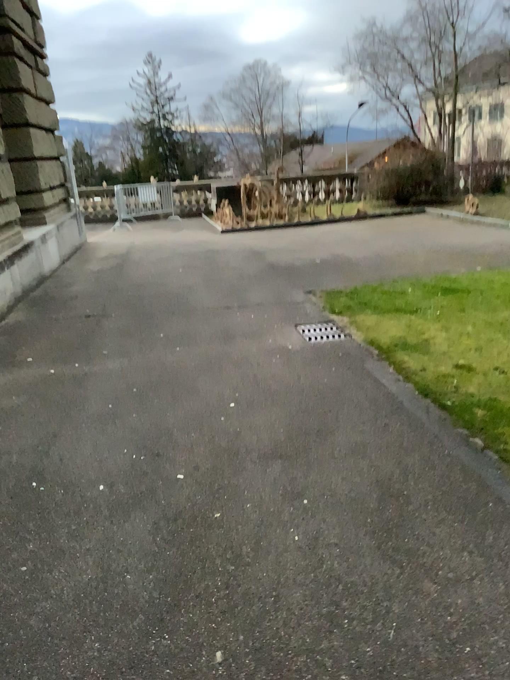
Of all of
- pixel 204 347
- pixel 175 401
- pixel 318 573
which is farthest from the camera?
pixel 204 347

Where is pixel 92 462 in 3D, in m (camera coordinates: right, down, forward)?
(-0.84, 0.67, 2.94)

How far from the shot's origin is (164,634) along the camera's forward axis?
6.10 feet

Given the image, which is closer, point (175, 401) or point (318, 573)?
point (318, 573)

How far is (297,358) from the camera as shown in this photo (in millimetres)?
4289

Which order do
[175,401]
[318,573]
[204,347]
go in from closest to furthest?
1. [318,573]
2. [175,401]
3. [204,347]

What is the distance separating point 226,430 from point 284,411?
16.0 inches

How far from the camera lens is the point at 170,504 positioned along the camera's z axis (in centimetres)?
256

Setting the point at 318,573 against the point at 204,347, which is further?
the point at 204,347

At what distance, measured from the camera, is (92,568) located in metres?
2.16

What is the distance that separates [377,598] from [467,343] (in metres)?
2.70

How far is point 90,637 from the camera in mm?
1860

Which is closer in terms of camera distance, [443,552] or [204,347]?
[443,552]

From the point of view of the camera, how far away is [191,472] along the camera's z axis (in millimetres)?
2811

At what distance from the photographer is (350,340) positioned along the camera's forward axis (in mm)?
4621

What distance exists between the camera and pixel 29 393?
3.84 meters

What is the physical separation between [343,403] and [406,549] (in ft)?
4.50

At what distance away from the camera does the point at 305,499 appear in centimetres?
254

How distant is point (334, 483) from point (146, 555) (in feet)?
3.04

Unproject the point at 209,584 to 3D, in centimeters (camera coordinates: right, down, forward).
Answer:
(-16, 92, 206)

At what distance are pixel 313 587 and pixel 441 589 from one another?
0.44 m

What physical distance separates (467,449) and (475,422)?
0.89 ft

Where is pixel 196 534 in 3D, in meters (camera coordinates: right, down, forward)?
(-0.24, 0.83, 2.34)
